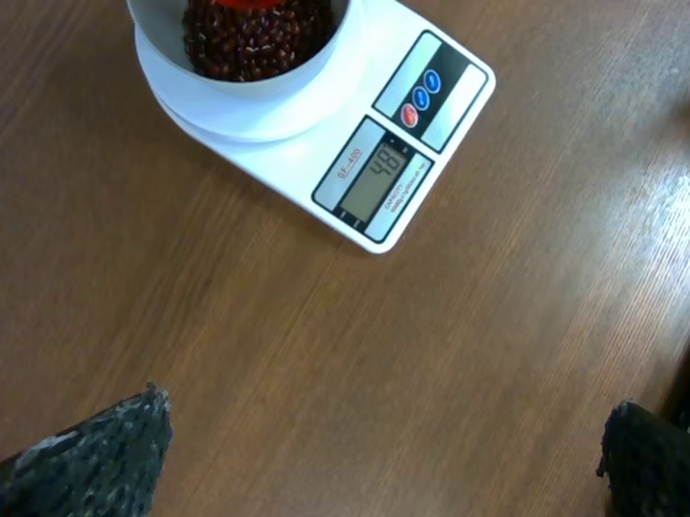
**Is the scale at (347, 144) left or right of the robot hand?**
left

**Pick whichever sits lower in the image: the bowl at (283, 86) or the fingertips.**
the fingertips

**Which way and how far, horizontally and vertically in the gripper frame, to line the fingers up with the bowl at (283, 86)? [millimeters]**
62 millimeters left, 44 millimeters up

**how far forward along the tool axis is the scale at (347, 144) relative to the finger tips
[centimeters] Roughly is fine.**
~24 centimeters

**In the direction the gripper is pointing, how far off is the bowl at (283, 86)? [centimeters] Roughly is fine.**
~21 centimeters

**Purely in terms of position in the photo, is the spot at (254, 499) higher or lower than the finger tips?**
lower

